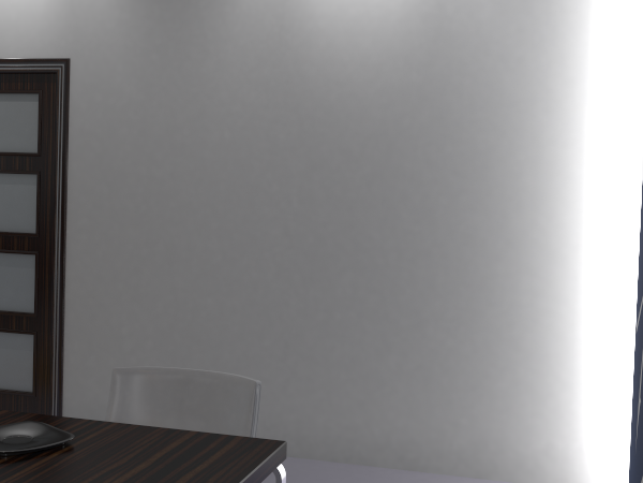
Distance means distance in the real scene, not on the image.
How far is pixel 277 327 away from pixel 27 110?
1878 millimetres

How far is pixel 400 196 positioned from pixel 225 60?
1163 mm

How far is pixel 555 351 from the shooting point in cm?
459

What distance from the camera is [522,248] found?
181 inches

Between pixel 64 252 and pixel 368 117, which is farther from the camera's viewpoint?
pixel 64 252

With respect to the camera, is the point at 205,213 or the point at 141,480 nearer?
the point at 141,480

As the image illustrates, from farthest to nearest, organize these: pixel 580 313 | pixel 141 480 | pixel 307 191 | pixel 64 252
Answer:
pixel 64 252 > pixel 307 191 > pixel 580 313 > pixel 141 480

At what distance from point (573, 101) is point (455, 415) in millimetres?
1624

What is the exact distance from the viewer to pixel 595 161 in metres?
4.50

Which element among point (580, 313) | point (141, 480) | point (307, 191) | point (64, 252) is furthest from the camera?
point (64, 252)

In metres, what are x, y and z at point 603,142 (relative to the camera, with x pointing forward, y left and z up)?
(4.49, -1.32, 0.47)

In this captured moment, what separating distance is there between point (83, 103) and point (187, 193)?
0.78m

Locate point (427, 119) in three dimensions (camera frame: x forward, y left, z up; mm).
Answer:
(4687, -520, 600)

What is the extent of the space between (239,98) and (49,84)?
1.13 m

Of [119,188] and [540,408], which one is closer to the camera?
[540,408]

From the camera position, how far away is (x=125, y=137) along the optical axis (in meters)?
5.09

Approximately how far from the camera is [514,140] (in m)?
4.59

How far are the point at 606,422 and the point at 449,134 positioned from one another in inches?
61.2

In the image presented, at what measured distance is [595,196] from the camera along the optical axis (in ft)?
14.8

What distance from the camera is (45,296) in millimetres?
5286

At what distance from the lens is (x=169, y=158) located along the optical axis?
503 cm

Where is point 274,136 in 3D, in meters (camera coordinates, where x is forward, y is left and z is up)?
(4.89, 0.24, 0.54)

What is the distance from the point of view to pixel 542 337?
4607 millimetres
